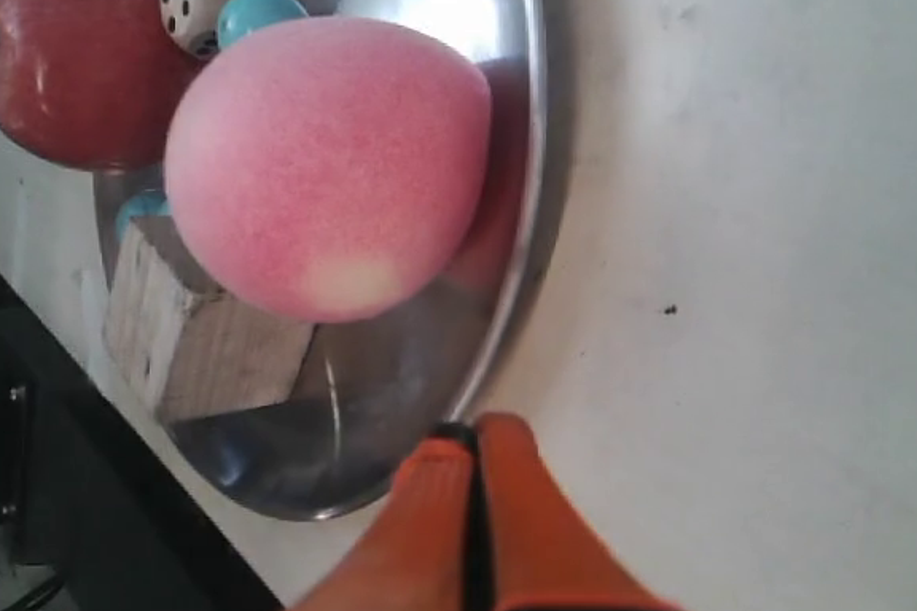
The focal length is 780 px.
Looking down the gripper's axis, the fingertips are behind the plate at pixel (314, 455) by 5.5 inches.
The lateral offset of the plate from the gripper fingertips is 2.2 inches left.
